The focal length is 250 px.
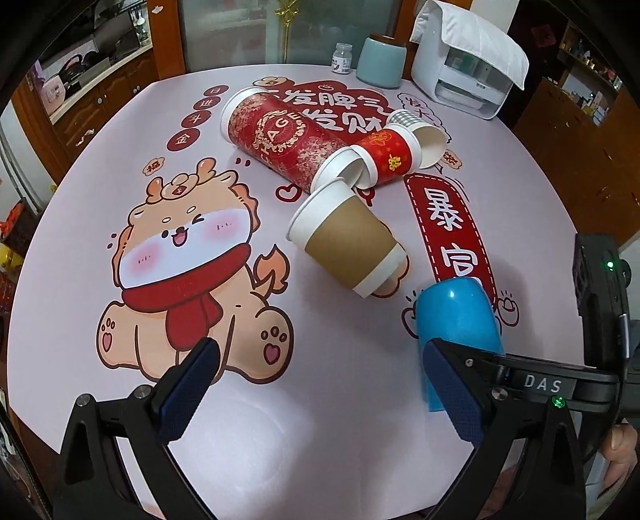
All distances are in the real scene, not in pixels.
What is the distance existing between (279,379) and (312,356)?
3.3cm

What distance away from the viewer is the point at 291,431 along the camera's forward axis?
6.47 inches

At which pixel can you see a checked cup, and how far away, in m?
(420, 130), 0.262 m

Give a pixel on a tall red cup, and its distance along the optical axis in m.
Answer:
(288,138), 0.216 m

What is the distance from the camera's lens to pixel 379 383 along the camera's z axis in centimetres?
18.8

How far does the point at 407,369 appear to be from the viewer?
0.640ft

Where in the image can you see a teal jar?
(380, 62)

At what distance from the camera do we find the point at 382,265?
0.18 metres

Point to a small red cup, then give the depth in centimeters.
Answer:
(386, 158), 23.9 centimeters

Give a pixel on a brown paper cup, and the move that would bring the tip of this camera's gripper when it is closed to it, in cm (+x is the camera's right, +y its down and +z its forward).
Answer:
(348,244), offset (2.2, -5.4, 4.9)

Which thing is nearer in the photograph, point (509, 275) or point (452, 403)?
point (452, 403)

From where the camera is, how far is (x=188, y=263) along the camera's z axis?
0.712 feet

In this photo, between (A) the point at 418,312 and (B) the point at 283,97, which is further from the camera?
(B) the point at 283,97

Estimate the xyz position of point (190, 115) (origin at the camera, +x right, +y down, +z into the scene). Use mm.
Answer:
(-235, -287, 340)

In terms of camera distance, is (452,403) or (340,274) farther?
(340,274)

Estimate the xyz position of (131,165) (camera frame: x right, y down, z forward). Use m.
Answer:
(-0.292, -0.165, 0.275)

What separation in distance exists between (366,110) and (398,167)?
22.7 centimetres

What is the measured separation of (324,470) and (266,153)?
304 mm

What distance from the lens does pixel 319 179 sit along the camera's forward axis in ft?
0.72

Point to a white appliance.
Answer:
(468, 60)

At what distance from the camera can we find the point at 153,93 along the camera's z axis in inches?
15.84

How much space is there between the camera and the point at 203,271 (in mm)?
215

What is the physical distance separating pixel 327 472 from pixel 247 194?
0.942 ft
